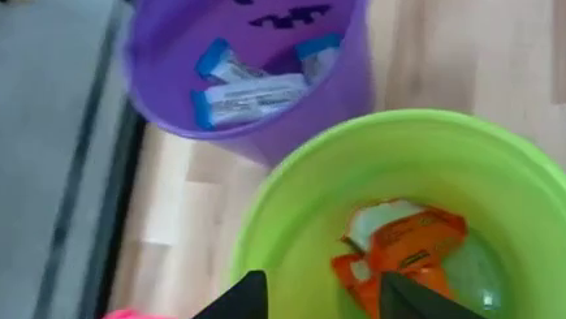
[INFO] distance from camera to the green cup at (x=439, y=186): 23 cm.
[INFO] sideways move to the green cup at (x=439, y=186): Right by 7 cm.
